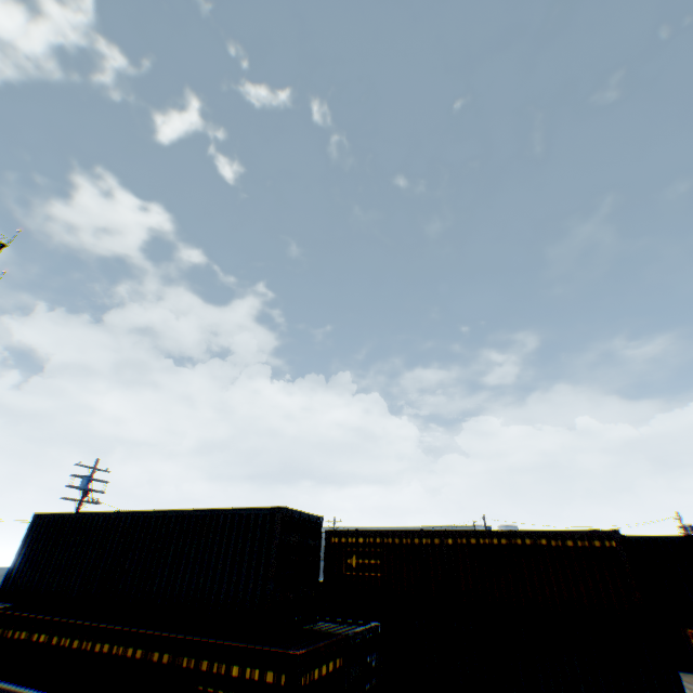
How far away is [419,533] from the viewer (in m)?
15.6

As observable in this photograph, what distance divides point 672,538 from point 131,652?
769 inches

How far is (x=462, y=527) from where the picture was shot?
53.8m

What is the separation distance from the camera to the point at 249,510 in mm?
10742

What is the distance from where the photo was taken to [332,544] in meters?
16.8

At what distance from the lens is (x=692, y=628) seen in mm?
17719

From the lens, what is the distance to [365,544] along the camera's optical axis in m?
16.2

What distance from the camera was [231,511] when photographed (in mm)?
10977

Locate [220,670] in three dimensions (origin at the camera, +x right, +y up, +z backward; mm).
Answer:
(-2820, -7250, -7746)

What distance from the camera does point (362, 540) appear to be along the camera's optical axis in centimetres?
1636

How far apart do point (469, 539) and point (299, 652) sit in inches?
389

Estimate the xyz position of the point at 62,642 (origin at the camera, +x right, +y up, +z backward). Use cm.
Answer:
(-791, -825, -965)

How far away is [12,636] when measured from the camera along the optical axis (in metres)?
10.4

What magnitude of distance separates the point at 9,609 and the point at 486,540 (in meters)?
17.8

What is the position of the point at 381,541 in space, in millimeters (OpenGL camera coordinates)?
(1628, -9043, -16031)
